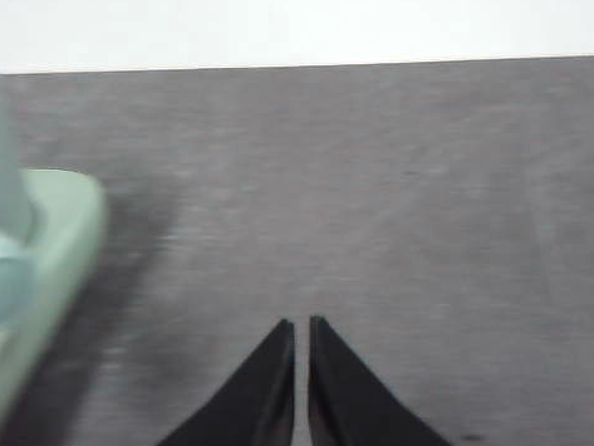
i need the depth for the surface at column 151, row 415
Relative to the camera, the surface at column 151, row 415 sits at a depth of 10.5 in.
Depth to the surface at column 121, row 21, please.
The camera depth at the surface at column 121, row 21 is 26.8 in.
What's the camera's distance to the surface at column 447, row 138?
From the lens, the surface at column 447, row 138 is about 19.8 in away.
